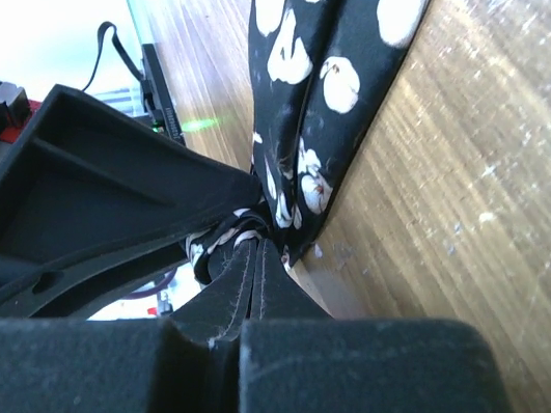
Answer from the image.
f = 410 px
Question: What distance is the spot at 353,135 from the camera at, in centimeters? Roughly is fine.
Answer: 9 cm

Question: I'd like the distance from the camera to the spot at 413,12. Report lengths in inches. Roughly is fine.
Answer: 3 in

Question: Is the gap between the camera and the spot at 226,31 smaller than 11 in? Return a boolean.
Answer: true

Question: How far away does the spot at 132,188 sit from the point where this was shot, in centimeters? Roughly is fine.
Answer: 14 cm

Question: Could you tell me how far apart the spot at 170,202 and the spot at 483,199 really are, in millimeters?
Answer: 103 mm

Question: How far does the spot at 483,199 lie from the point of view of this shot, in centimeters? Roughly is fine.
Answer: 7 cm

